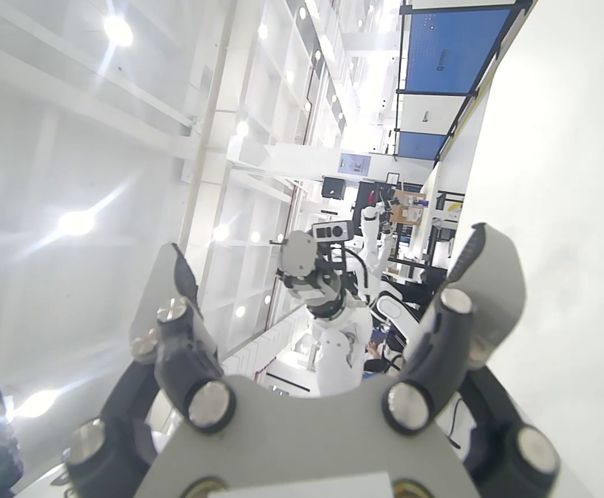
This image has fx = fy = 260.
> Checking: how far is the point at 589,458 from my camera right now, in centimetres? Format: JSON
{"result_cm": 16.0}
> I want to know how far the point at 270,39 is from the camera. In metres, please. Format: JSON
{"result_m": 3.635}
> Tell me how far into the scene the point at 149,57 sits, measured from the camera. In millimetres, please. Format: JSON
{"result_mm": 2884}
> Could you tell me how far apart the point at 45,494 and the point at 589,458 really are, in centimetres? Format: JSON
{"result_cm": 49.7}
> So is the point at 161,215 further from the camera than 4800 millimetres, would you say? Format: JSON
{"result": false}
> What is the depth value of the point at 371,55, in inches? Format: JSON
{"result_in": 177.3}
